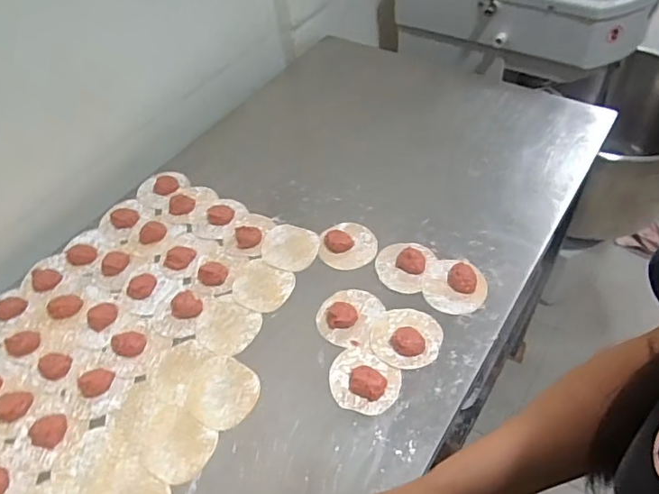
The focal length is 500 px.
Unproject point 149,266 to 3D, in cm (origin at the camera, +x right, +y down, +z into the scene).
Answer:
(-25.2, 2.7, 71.5)

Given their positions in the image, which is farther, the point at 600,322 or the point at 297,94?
the point at 600,322

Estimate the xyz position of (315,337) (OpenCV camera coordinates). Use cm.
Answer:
(-1.7, 11.1, 62.2)

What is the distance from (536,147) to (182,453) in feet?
2.214

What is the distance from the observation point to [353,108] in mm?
939

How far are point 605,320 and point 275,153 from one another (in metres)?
1.163

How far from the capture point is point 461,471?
0.362 m

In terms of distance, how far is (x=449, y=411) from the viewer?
540 millimetres

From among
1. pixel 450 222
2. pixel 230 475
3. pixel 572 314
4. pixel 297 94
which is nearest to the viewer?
pixel 230 475

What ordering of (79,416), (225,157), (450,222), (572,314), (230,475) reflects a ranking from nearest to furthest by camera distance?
(230,475) < (79,416) < (450,222) < (225,157) < (572,314)

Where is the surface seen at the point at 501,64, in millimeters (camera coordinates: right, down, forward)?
(371, -393, 1072)

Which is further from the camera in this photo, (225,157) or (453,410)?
(225,157)

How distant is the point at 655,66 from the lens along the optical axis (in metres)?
1.114

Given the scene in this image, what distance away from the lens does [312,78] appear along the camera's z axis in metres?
0.967

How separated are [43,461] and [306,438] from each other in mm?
285

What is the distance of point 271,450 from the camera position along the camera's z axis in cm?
53.9

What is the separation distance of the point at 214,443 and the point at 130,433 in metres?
0.097

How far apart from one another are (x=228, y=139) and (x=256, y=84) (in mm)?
391

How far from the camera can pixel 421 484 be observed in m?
0.359

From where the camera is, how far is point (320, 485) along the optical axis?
510mm

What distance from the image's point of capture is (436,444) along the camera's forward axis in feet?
1.719

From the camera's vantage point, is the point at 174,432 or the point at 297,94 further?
the point at 297,94

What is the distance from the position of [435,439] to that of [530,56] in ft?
2.691
